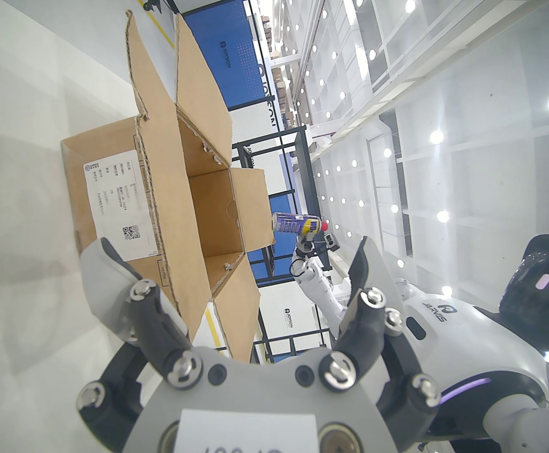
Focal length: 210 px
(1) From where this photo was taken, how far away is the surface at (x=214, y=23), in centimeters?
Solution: Along the camera's viewing axis, the surface at (x=214, y=23) is 277.5 cm out.
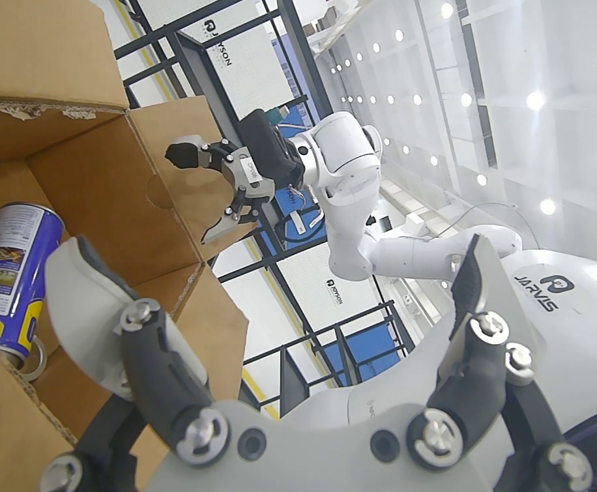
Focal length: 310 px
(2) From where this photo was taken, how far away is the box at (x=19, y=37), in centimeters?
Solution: Along the camera's viewing axis, the box at (x=19, y=37) is 23.2 cm out.
